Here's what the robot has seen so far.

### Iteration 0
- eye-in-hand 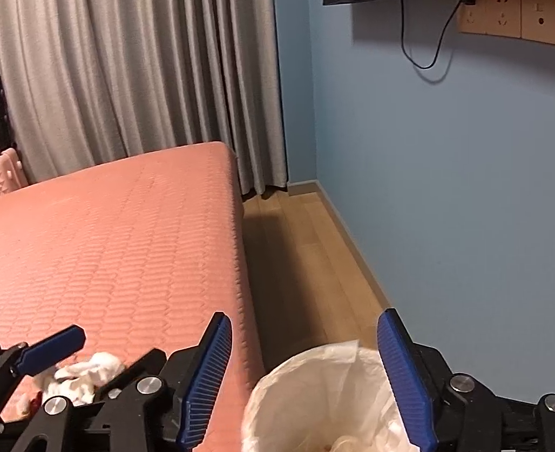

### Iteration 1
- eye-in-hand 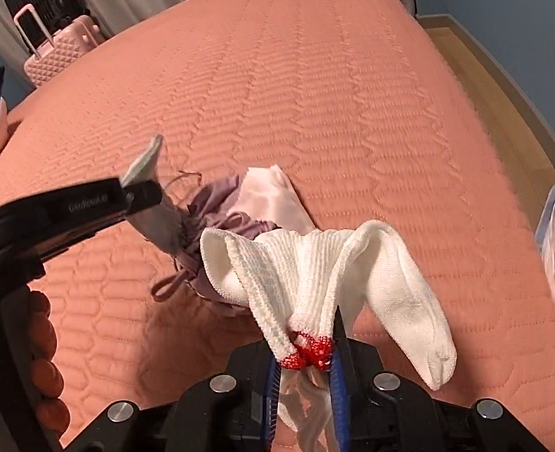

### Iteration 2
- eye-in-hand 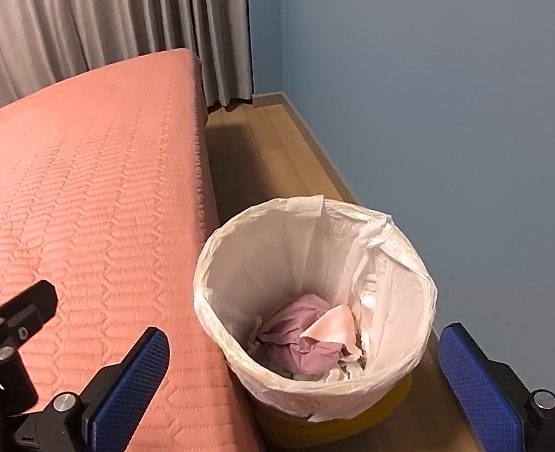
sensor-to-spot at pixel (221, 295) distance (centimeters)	36.6
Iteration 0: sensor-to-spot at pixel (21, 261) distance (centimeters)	72.6
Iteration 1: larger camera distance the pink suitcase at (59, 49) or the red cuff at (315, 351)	pink suitcase
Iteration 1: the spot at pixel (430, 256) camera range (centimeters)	20.9
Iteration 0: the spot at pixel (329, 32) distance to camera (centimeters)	120.6
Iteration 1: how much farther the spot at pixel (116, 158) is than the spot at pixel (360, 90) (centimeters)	9.1
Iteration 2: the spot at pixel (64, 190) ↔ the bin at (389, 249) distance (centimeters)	53.1
